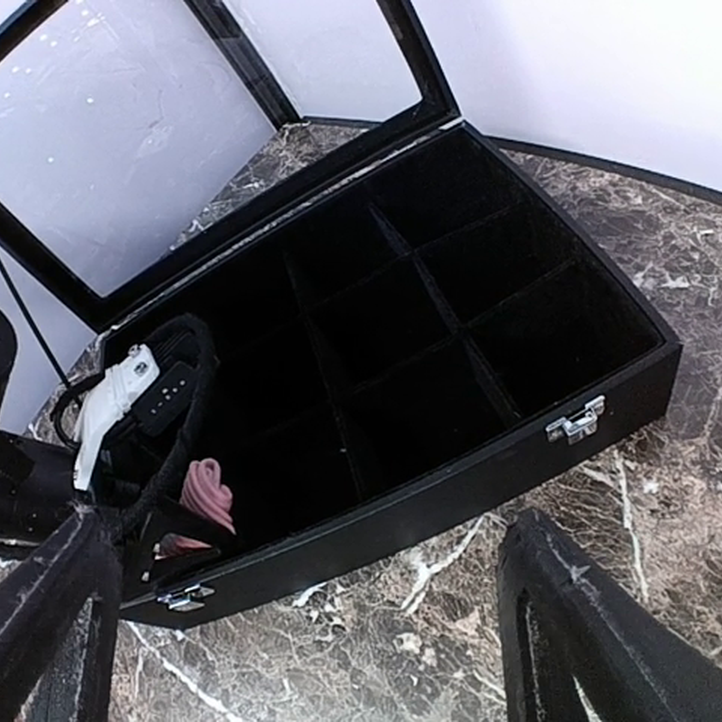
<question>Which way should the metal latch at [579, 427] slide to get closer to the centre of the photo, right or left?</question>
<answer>left</answer>
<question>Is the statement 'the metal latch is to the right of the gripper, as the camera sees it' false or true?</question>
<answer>true</answer>
